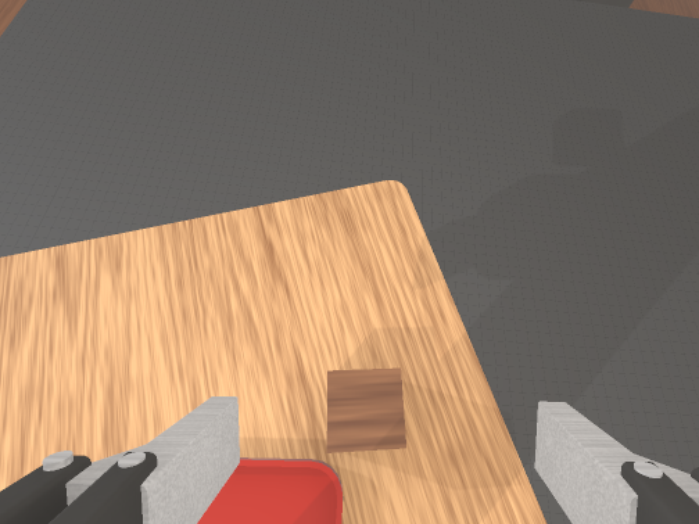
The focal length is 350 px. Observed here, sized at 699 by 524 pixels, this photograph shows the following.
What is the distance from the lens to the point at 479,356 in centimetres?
24.3

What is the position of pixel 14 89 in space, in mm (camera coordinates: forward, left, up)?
(347, 292, 150)

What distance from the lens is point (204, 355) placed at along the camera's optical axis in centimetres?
24.3

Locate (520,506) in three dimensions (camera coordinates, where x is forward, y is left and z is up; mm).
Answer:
(201, -109, -155)

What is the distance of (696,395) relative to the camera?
23.1 centimetres

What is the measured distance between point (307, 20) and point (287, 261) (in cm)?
29.6

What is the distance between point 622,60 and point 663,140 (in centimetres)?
12.4

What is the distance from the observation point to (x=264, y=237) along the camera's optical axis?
284mm

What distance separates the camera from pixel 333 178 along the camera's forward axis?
0.312m

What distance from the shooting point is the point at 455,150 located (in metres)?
0.330

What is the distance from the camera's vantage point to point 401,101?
356 millimetres

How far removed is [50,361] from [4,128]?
0.708ft

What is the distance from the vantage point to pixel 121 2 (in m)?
0.406
